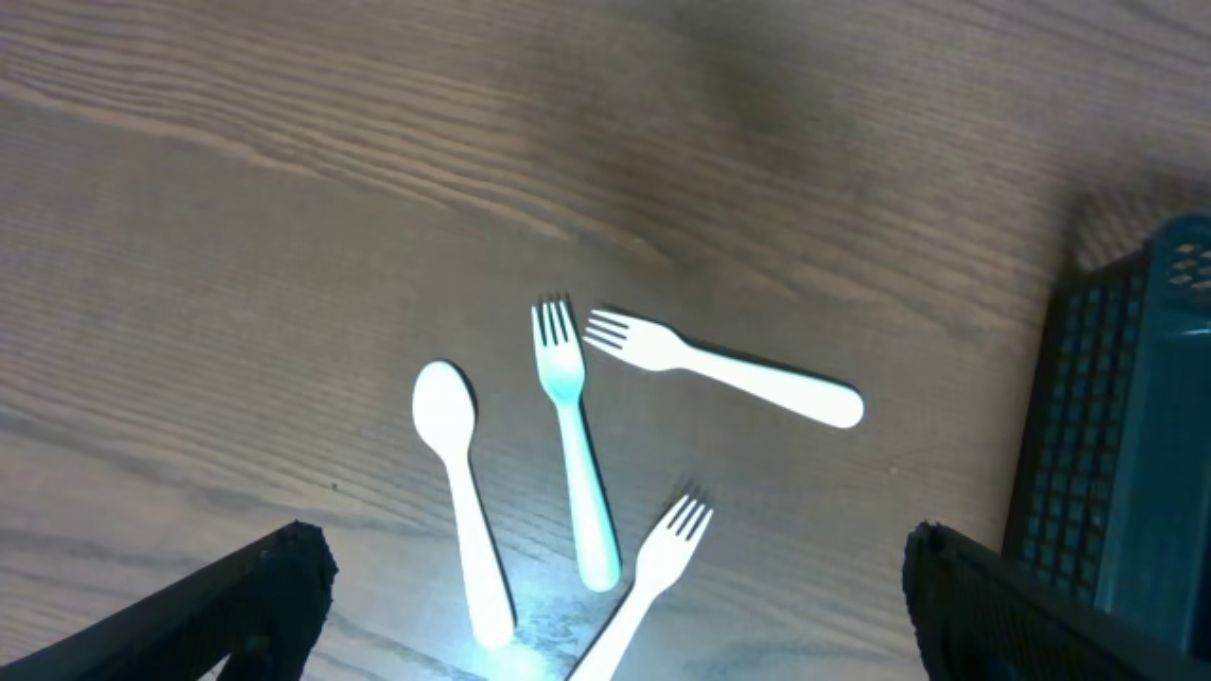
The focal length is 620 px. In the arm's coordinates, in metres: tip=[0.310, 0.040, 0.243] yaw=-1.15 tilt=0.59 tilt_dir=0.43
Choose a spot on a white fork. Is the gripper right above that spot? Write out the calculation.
White fork: at (646, 343)
Where the gripper would land: (610, 460)
Error right in the picture ≈ 0.020 m
Error up in the picture ≈ 0.067 m
Picture right, in the arm's axes = (cos(yaw), sin(yaw)) = (cos(-1.15), sin(-1.15)) = (0.408, -0.913)
Picture up, in the arm's axes = (-sin(yaw), cos(yaw)) = (0.913, 0.408)
Move = error right × picture right + error up × picture up = 0.020 × (0.408, -0.913) + 0.067 × (0.913, 0.408) = (0.069, 0.009) m
Target = tip + move = (0.310, 0.040) + (0.069, 0.009) = (0.379, 0.049) m
Length of the move = √(0.069² + 0.009²) = 0.070 m
Lined up (within 0.02 m)? 0.070 ≥ 0.02, so no
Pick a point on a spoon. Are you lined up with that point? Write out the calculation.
Spoon: at (443, 407)
Where the gripper would land: (610, 460)
Error right in the picture ≈ -0.094 m
Error up in the picture ≈ 0.029 m
Picture right, in the arm's axes = (cos(yaw), sin(yaw)) = (cos(-1.15), sin(-1.15)) = (0.408, -0.913)
Picture up, in the arm's axes = (-sin(yaw), cos(yaw)) = (0.913, 0.408)
Move = error right × picture right + error up × picture up = -0.094 × (0.408, -0.913) + 0.029 × (0.913, 0.408) = (-0.012, 0.098) m
Target = tip + move = (0.310, 0.040) + (-0.012, 0.098) = (0.298, 0.138) m
Length of the move = √((-0.012)² + 0.098²) = 0.099 m
Lined up (within 0.02 m)? 0.099 ≥ 0.02, so no
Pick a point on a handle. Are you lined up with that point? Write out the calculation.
Handle: at (598, 558)
Where the gripper would land: (610, 460)
Error right in the picture ≈ -0.006 m
Error up in the picture ≈ -0.052 m
Picture right, in the arm's axes = (cos(yaw), sin(yaw)) = (cos(-1.15), sin(-1.15)) = (0.408, -0.913)
Picture up, in the arm's axes = (-sin(yaw), cos(yaw)) = (0.913, 0.408)
Move = error right × picture right + error up × picture up = -0.006 × (0.408, -0.913) + (-0.052) × (0.913, 0.408) = (-0.050, -0.016) m
Target = tip + move = (0.310, 0.040) + (-0.050, -0.016) = (0.260, 0.024) m
Length of the move = √((-0.050)² + (-0.016)²) = 0.052 m
Lined up (within 0.02 m)? 0.052 ≥ 0.02, so no
